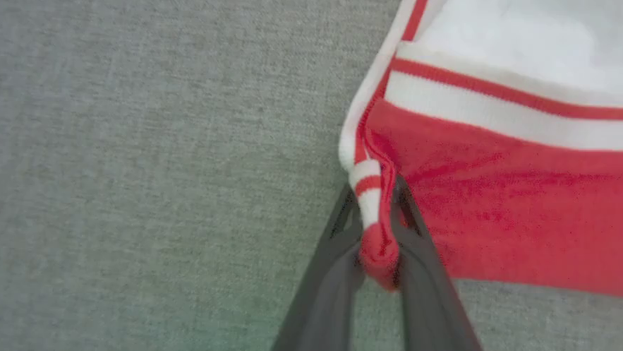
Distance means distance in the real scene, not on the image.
**Question:** Calculate the distance from the point at x=571, y=147 to the point at x=38, y=37.
**Answer:** About 17.1 centimetres.

**Question:** What's the distance from my viewpoint to the point at x=38, y=37?
**Answer:** 12.2 centimetres, roughly.

**Question:** Tell me the distance from the viewpoint to the point at x=594, y=21.
**Answer:** Looks like 8.6 centimetres.

